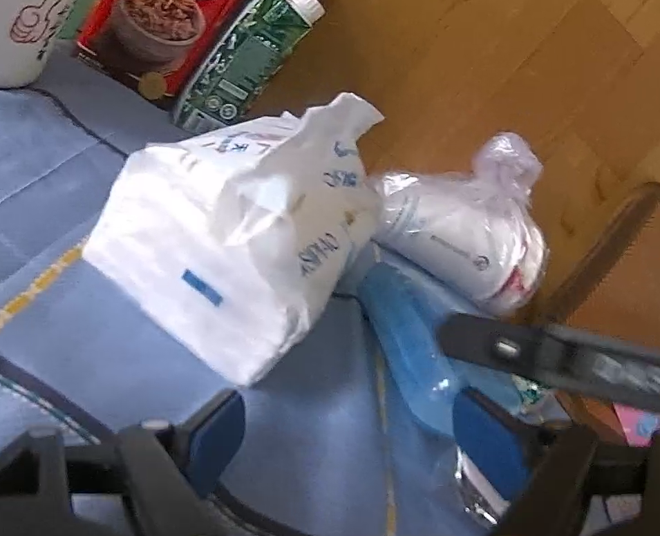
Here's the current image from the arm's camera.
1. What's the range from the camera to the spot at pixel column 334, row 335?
0.26 meters
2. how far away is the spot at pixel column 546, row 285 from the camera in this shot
0.53 meters
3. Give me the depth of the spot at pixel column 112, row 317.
0.17 meters
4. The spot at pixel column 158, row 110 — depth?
0.35 meters
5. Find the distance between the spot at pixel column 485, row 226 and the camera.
0.42 meters
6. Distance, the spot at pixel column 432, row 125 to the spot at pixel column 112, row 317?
0.39 meters
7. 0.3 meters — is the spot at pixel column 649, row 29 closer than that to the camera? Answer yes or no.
no
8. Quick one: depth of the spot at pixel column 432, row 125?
0.49 meters
